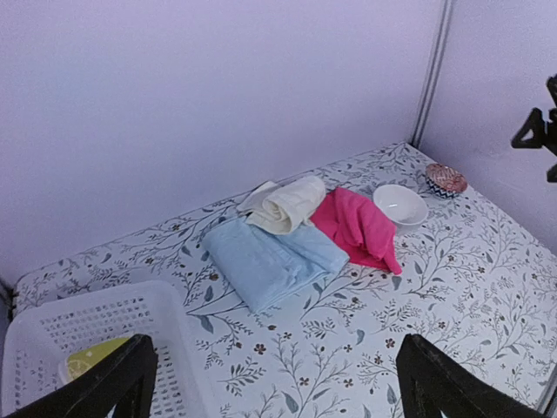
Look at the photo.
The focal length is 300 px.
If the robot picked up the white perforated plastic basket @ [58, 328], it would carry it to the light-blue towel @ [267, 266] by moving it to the right in the frame.
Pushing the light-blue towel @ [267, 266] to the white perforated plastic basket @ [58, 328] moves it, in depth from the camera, closer
